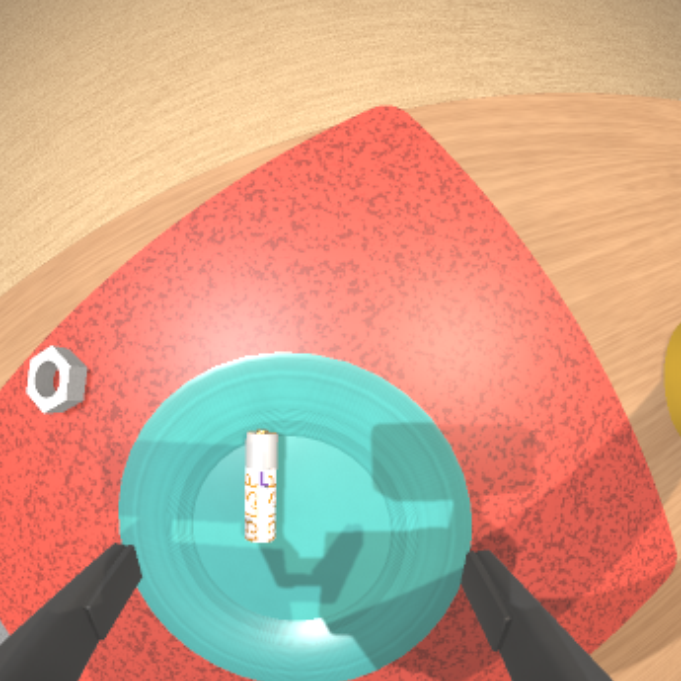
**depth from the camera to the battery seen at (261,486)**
About 15.6 centimeters

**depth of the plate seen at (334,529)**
About 16.8 centimeters

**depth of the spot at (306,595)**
About 16.2 centimeters

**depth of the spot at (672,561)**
About 16.7 centimeters

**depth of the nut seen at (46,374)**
About 17.5 centimeters

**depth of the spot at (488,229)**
About 19.9 centimeters

